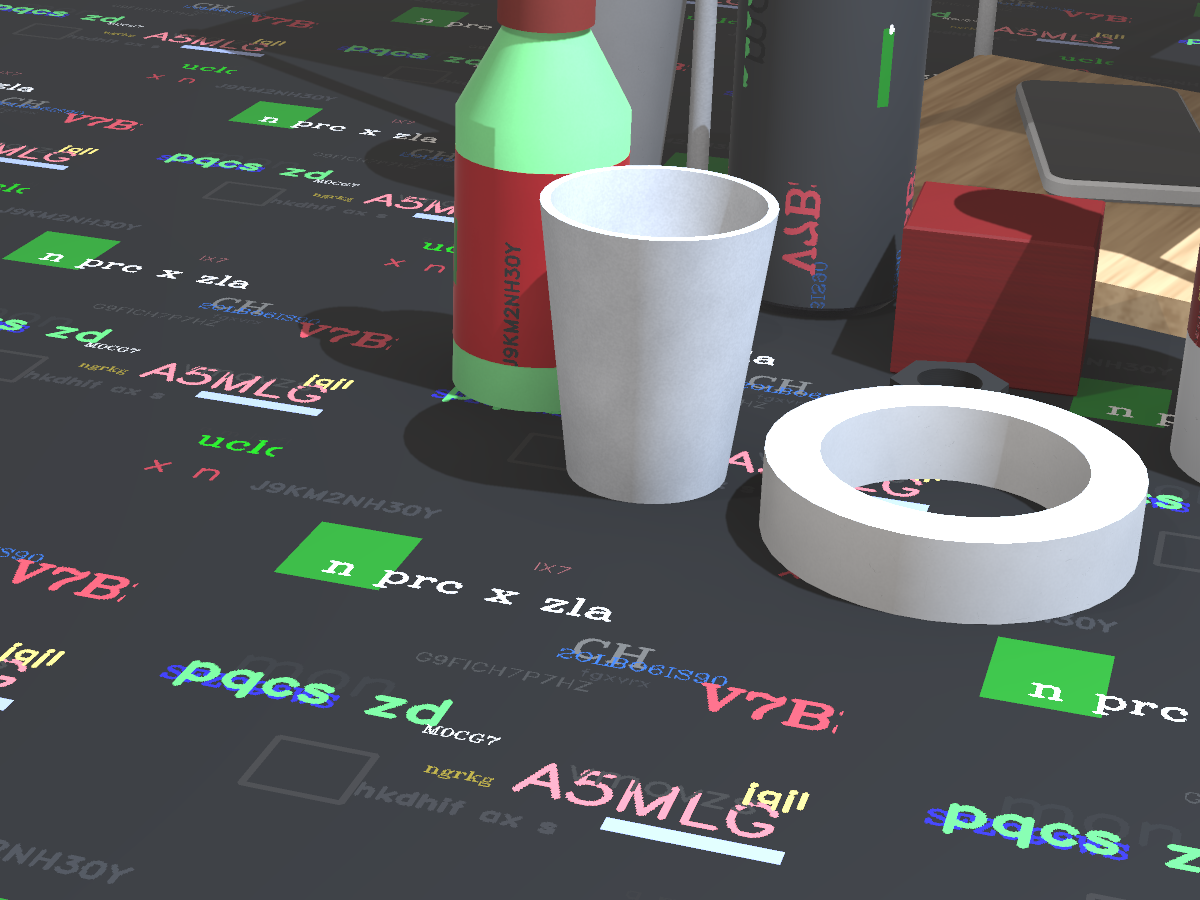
[request] Please estimate how far the cup located at x=653, y=322 lies from the phone located at x=1112, y=142.
[reply] 377 mm
[request] Please estimate how far the spot at x=941, y=555 lies from the bottle located at x=503, y=166.
[reply] 190 mm
[request] Please estimate how far the spot at x=1178, y=241 lies from the spot at x=375, y=784.
[reply] 456 mm
[request] Please estimate how far the spot at x=566, y=82 lies from the spot at x=1180, y=417.
[reply] 213 mm
[request] Please estimate how far the spot at x=892, y=570 lies from the spot at x=698, y=657.
[reply] 60 mm
